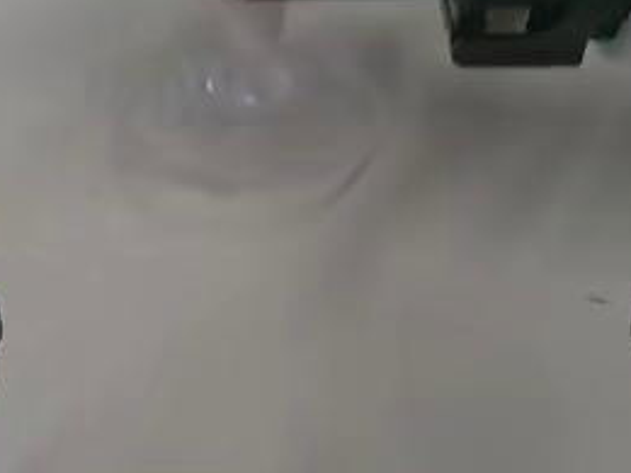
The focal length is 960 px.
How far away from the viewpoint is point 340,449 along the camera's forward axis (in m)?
0.191

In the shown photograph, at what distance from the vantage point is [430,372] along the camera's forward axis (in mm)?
210

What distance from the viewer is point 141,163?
9.49 inches

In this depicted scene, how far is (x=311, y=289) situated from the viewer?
0.221 metres

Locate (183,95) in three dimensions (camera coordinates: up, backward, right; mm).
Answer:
(38, -261, -36)

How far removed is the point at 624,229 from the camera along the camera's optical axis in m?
0.255

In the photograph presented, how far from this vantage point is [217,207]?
0.768 feet

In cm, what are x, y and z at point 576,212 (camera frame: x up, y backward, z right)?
(0.6, -25.7, 6.8)

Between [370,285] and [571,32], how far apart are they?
0.071 meters

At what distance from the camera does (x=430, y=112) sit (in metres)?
0.275

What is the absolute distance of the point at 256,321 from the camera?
0.212 metres

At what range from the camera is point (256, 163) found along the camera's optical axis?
247 millimetres

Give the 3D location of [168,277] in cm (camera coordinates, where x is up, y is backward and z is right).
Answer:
(-0.9, -21.6, -3.3)
